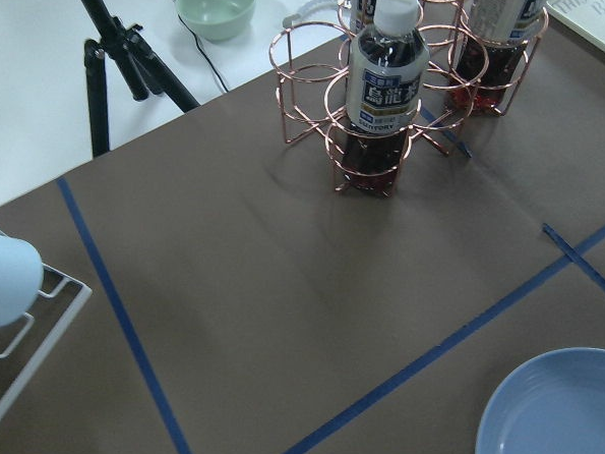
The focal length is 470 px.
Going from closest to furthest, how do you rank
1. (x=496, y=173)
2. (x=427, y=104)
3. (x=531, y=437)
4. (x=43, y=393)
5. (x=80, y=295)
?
(x=531, y=437) < (x=43, y=393) < (x=80, y=295) < (x=496, y=173) < (x=427, y=104)

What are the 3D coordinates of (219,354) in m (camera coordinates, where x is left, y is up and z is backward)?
(0.077, -0.118, -0.437)

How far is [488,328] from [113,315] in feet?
1.172

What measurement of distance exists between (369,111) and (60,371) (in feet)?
1.211

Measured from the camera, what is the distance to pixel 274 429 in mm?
403

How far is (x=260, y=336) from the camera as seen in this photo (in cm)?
44.3

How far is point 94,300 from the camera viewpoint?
46.9cm

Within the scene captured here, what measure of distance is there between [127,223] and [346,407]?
0.295 metres

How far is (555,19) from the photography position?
62.4 cm

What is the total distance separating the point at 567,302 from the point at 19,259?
48.8 centimetres

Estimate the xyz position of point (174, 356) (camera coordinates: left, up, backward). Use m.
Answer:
(0.119, -0.121, -0.438)

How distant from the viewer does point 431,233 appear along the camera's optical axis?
1.591 ft

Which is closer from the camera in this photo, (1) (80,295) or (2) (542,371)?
(2) (542,371)

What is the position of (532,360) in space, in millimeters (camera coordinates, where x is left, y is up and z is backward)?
(-193, -112, -395)

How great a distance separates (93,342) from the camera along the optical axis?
1.471 feet

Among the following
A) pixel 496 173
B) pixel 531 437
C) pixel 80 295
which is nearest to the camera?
pixel 531 437

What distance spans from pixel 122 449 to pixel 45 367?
0.364 ft

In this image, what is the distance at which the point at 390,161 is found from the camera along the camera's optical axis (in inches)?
18.73

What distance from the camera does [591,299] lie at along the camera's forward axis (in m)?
0.442

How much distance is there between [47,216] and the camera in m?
0.520

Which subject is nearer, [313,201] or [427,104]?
[313,201]

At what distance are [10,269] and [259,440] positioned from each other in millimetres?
249
